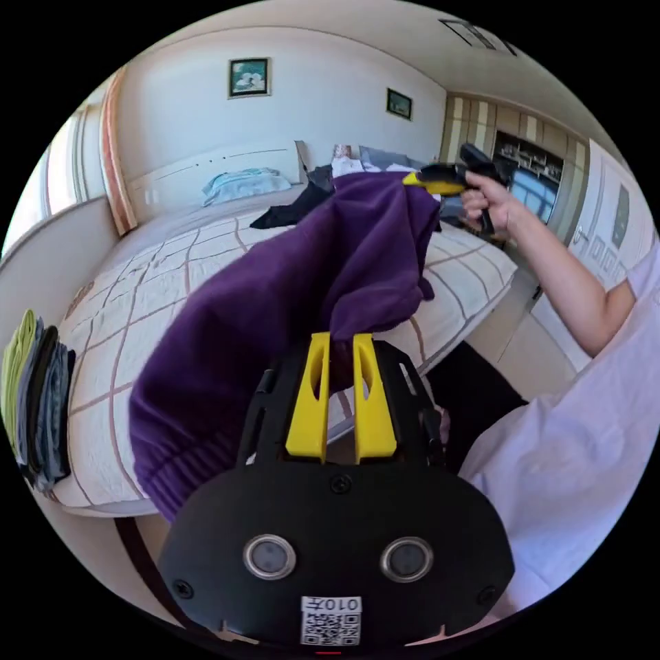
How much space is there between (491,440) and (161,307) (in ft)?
2.437

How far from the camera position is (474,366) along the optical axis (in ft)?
1.445

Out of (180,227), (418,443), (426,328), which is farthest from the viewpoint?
(180,227)

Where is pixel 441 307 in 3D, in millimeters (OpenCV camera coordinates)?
(260, -67, 409)

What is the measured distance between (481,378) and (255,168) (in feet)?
8.180

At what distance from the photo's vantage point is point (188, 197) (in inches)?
53.87

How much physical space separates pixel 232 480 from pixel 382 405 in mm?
63

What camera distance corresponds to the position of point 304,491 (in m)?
0.045

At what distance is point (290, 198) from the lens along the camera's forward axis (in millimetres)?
1153

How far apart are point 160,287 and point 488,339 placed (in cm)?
189.1

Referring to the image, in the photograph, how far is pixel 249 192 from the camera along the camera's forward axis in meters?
1.371

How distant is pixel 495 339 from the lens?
1.212 m

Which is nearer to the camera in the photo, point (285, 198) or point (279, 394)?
point (279, 394)

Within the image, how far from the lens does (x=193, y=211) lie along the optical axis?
1.155 meters

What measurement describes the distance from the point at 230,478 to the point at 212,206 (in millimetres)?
1846

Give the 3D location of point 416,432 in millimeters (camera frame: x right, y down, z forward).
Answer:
(33, 37, 64)

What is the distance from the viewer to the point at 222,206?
44.52 inches

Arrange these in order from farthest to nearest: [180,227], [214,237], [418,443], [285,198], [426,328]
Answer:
[285,198] > [180,227] > [214,237] > [426,328] > [418,443]

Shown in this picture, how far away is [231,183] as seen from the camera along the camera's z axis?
129.7 centimetres

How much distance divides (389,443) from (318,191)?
3.156ft

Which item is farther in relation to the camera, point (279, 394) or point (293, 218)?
point (293, 218)

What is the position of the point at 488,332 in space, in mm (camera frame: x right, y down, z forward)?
(1270, -31, 1257)

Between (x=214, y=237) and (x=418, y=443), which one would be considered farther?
(x=214, y=237)
